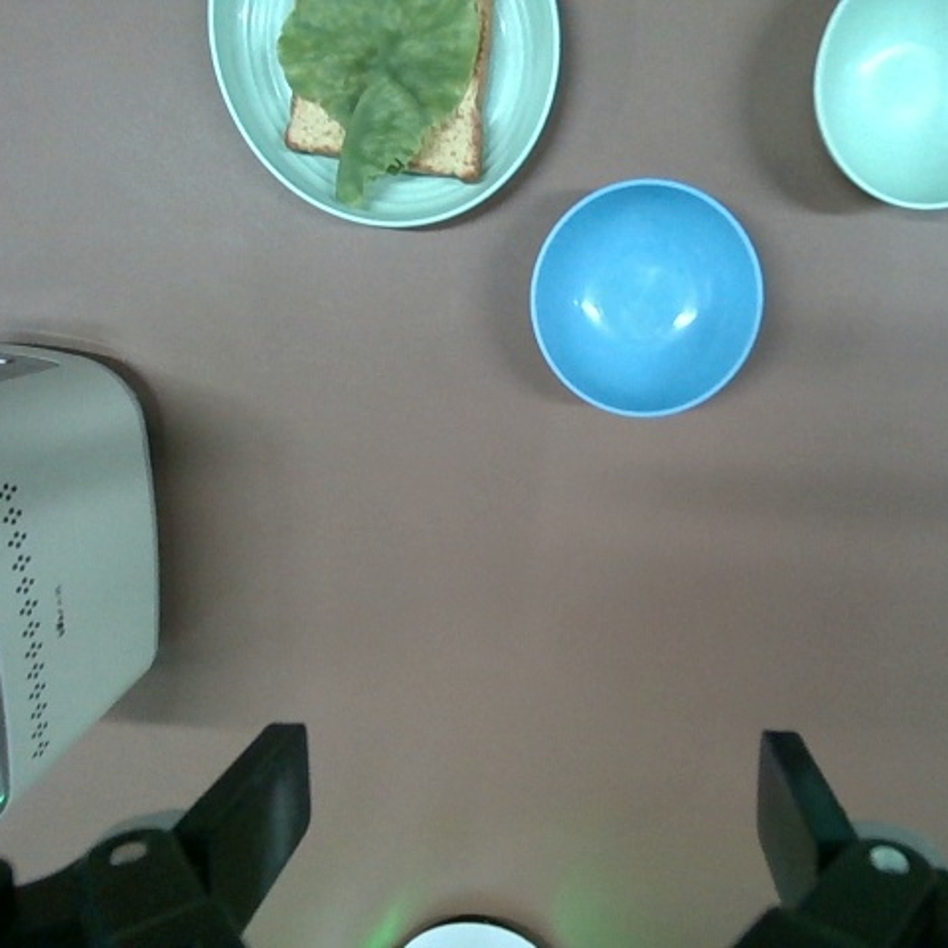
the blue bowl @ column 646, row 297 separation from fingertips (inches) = 15
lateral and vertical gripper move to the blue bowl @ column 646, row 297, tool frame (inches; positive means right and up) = (2, 6)
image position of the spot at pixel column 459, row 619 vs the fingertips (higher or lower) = higher
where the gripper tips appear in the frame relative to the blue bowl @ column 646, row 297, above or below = below
